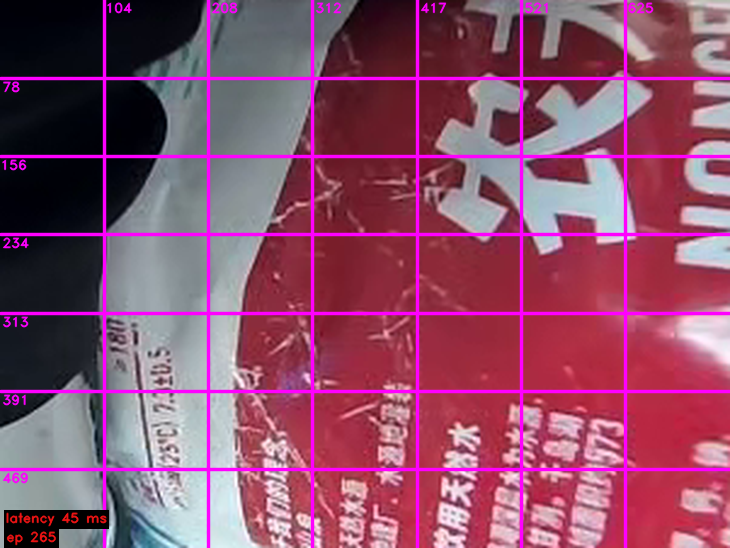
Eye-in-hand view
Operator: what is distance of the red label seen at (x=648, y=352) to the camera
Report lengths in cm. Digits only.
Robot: 5.9
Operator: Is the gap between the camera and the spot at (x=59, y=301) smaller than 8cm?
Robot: Yes
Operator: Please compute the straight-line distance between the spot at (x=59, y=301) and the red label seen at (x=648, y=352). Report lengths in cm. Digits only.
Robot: 4.7
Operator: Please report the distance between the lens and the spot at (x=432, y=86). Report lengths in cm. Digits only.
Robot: 6.8
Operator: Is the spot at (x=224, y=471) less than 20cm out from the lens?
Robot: Yes
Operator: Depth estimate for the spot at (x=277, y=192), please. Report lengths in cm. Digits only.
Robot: 6.7
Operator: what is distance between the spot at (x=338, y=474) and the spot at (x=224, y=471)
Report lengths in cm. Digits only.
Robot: 1.2
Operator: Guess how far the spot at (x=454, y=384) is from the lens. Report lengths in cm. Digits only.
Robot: 6.2
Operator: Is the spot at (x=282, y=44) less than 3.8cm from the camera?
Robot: No
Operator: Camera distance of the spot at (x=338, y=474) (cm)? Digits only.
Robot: 6.7
